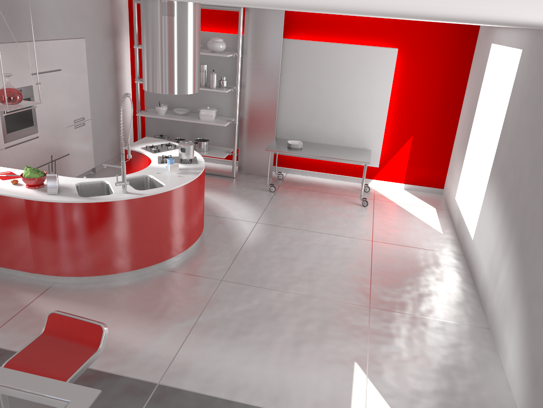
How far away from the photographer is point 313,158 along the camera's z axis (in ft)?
25.2

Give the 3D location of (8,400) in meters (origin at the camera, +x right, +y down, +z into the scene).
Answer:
(-1.10, 0.82, 1.96)

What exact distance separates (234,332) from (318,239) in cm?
210

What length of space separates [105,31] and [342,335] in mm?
5812

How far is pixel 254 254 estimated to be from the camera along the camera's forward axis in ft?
17.6

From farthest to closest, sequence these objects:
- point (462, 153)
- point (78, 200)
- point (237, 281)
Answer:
1. point (462, 153)
2. point (237, 281)
3. point (78, 200)

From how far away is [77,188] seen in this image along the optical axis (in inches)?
182

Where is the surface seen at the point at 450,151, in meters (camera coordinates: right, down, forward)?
(2.84, -0.84, 7.46)

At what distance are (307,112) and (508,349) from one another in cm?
465

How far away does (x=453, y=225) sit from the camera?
21.5ft

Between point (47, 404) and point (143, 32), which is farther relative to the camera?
point (143, 32)

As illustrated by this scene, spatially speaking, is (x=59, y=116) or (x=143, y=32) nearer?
(x=143, y=32)

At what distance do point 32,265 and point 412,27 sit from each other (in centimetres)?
594

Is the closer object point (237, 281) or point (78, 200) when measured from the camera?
point (78, 200)

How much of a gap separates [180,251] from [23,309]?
1.58m

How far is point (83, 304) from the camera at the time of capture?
14.0 ft

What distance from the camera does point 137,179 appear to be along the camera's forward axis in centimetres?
495

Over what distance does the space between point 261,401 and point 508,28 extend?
4.74m

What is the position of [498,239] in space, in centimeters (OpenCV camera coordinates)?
(218, 34, 450)

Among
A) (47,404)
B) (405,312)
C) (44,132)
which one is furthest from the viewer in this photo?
(44,132)

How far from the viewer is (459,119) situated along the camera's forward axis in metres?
7.26

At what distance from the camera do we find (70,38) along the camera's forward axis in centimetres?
641

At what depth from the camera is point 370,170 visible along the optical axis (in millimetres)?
7856
